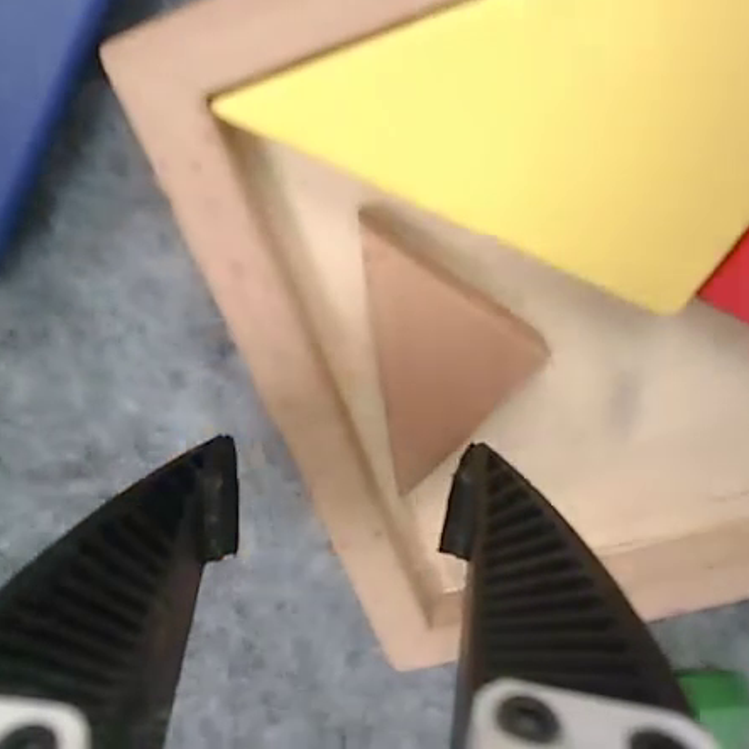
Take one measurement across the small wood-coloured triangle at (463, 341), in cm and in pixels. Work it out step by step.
Physical size ≈ 2.3 cm
Edges: (378, 354), (534, 331)
Size in pixels = √((534 - 378)² + (354 - 331)²) = 158 px
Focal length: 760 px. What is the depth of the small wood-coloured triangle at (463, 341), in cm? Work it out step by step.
Distance from the camera = focal length × physical size / size in pixels = 760 × 2.3 / 158 = 11.1 cm
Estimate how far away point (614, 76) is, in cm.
9.1
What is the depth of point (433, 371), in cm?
11.5
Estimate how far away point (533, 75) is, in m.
0.09
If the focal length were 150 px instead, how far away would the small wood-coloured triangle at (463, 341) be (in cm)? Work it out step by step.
Distance from the camera = focal length × physical size / size in pixels = 150 × 2.3 / 158 = 2.2 cm
